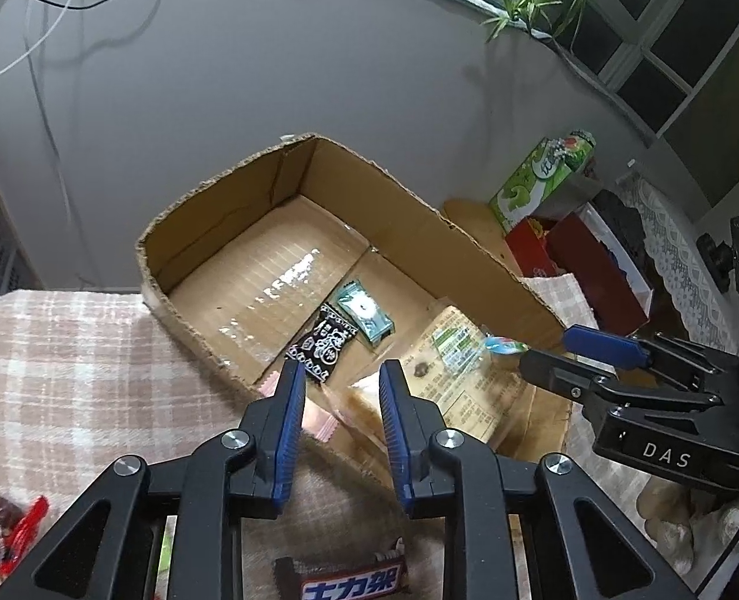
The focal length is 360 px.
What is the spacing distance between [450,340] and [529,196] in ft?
2.296

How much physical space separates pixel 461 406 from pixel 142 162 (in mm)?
595

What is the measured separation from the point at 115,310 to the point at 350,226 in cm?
18.6

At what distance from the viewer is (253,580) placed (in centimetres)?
14.2

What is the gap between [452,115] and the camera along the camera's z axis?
23.81 inches

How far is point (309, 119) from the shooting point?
534mm

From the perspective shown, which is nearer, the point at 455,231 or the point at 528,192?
the point at 455,231

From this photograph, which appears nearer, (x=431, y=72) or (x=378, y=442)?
(x=378, y=442)

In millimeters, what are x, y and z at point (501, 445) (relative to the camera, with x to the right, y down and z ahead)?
(96, 105, 235)

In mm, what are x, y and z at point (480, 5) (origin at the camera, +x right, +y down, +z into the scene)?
(183, -445, 400)

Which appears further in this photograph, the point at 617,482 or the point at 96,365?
the point at 617,482

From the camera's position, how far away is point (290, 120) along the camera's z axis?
1.718 ft

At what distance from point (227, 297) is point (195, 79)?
39.6 cm

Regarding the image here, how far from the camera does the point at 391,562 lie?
158 mm

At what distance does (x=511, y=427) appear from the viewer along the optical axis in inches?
8.87

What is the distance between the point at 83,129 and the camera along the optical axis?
0.382 m

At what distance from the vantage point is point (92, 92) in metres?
0.341

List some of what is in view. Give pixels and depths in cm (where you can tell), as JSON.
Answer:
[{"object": "open cardboard box", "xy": [232, 193], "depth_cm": 20.4}, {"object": "black-and-white candy", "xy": [321, 344], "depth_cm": 21.7}, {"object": "large clear printed bag", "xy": [458, 387]}, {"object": "teal candy", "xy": [365, 312], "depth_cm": 24.8}]
